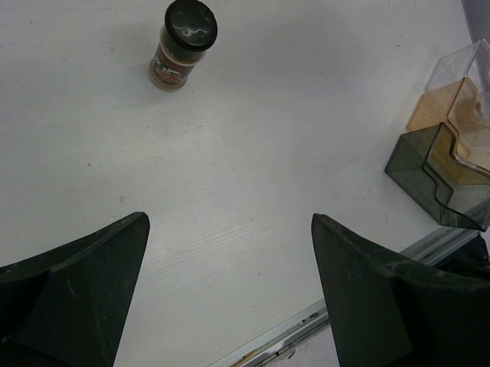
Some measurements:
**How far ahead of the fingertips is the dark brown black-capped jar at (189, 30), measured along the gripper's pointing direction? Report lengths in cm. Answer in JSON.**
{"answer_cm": 15.1}

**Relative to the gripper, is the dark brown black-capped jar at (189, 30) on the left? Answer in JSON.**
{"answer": true}

